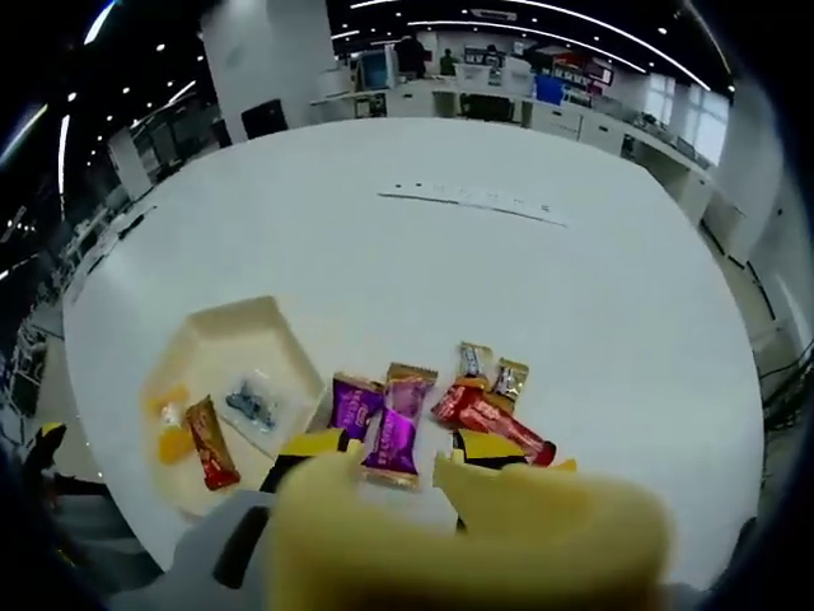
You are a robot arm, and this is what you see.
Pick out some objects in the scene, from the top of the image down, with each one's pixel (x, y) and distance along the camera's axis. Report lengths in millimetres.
black monitor: [269, 117], 1816 mm
beige hexagonal tray: [213, 348], 229 mm
red brown snack packet: [471, 381], 188 mm
purple candy bar: [355, 401], 178 mm
red candy bar: [477, 415], 169 mm
purple candy bar: [392, 452], 155 mm
red brown snack packet: [220, 471], 143 mm

